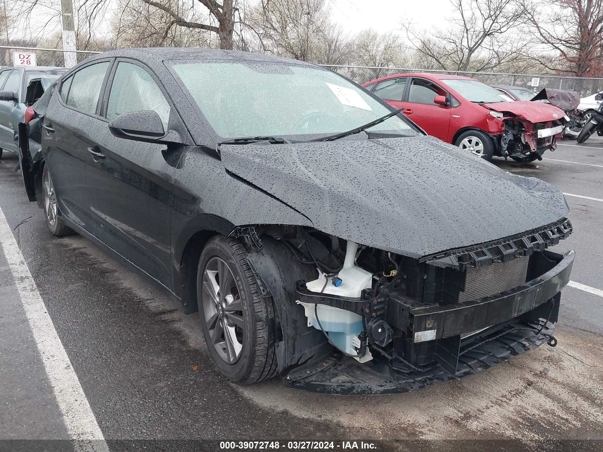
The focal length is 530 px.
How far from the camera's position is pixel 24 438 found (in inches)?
95.0

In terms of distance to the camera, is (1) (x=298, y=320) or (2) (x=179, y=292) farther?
(2) (x=179, y=292)

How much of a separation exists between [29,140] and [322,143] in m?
3.72

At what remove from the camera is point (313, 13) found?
69.3ft

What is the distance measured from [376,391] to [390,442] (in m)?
0.25

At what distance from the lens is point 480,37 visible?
122 ft

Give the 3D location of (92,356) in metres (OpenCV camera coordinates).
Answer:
(-1.23, 0.77, 3.15)

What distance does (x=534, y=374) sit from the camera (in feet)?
9.80

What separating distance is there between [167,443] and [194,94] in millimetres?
1903

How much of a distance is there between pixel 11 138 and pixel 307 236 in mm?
7947

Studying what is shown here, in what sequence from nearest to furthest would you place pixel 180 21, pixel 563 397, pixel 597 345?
1. pixel 563 397
2. pixel 597 345
3. pixel 180 21

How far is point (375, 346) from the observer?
8.02 feet

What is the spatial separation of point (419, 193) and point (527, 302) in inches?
29.5

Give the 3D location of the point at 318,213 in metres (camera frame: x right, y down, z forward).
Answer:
(0.08, -0.06, 2.35)

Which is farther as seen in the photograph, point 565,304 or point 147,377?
point 565,304

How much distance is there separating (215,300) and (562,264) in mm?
1871

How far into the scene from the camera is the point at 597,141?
52.4 feet

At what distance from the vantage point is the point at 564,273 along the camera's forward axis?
2824mm

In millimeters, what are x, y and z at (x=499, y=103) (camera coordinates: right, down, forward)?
(3590, -2216, 9633)

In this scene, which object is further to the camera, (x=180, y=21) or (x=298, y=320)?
(x=180, y=21)

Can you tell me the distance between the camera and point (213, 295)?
2863mm

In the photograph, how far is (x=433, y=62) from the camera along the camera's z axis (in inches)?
1626

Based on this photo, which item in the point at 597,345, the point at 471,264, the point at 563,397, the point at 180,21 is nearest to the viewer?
the point at 471,264
